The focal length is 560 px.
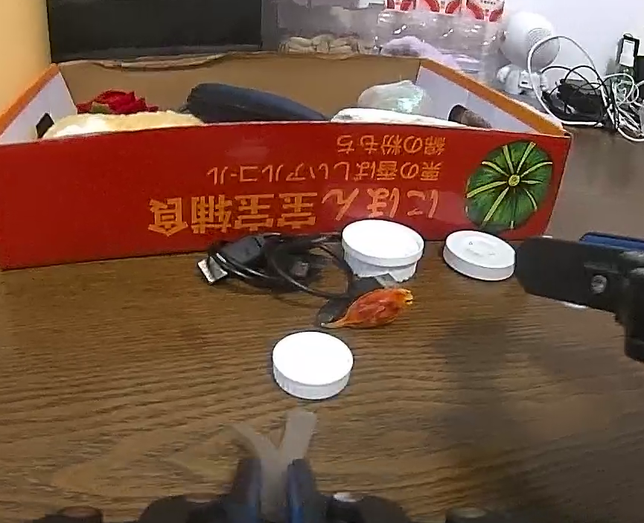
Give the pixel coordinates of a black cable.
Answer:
(264, 267)

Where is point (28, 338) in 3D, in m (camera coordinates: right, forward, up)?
(-0.127, 0.216, -0.031)

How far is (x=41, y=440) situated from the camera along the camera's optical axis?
170 mm

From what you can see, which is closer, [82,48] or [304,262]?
[304,262]

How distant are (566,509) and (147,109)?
0.297m

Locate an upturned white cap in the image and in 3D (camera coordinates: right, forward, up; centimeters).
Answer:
(383, 248), at (3.0, 27.3, 0.7)

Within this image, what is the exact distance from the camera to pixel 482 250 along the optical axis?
0.296 m

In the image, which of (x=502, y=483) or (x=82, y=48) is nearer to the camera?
(x=502, y=483)

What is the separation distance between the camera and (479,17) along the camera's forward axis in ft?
2.110

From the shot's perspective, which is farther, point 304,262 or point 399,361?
point 304,262

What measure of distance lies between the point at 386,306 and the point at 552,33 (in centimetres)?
60.2

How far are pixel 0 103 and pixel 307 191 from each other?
29.0 centimetres

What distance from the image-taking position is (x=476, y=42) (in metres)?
0.665

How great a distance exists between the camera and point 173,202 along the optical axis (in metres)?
0.265

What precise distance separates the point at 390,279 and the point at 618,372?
119mm

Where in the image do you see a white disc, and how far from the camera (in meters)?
(478, 252), 0.293 meters

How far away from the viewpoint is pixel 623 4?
2.329ft

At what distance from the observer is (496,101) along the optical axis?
14.83 inches

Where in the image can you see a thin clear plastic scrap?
[287, 436]

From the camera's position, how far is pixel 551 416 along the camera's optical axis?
0.203 metres

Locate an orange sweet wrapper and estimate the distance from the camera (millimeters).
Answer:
[372,308], 235 millimeters

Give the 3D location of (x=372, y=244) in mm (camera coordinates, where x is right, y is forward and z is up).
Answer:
(25, 274, 9)
